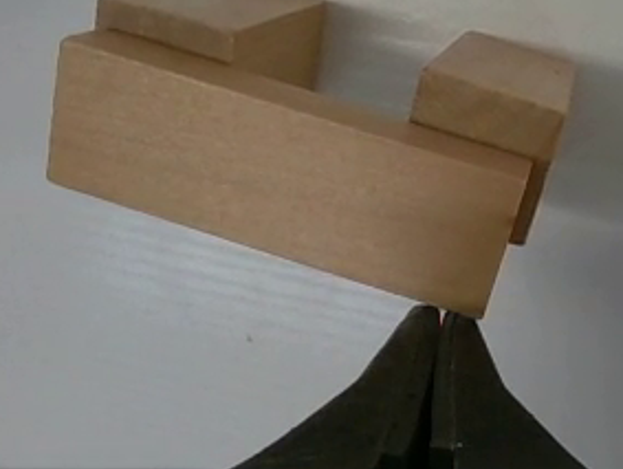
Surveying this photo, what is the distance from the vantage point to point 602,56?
17.3cm

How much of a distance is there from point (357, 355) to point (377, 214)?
3.47 inches

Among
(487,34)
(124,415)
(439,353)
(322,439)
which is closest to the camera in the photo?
(322,439)

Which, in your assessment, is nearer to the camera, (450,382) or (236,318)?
(450,382)

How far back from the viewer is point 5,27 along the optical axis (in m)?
0.215

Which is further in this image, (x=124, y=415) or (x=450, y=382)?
(x=124, y=415)

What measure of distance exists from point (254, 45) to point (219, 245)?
7.4cm

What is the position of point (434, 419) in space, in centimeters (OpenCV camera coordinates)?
(1.4, 2.1, 9.6)

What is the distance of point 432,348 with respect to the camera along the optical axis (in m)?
0.122

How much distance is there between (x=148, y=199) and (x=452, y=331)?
5.4 cm

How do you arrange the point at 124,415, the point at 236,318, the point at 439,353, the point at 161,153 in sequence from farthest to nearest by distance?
the point at 124,415 > the point at 236,318 > the point at 161,153 > the point at 439,353

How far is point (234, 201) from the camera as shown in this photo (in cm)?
14.1

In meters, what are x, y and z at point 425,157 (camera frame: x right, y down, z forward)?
(0.017, -0.012, 0.129)

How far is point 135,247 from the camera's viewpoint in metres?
0.225

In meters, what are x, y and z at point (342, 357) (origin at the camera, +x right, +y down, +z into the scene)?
(0.008, 0.031, 0.217)

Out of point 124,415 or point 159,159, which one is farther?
point 124,415

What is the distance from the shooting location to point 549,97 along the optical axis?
139 millimetres

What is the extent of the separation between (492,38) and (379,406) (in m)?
0.102

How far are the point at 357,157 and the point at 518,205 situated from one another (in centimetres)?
2.5

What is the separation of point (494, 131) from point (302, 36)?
0.056 metres

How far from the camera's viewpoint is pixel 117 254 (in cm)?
22.7

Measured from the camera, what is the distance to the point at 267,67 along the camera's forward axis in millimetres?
162

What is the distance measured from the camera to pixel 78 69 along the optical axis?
141mm
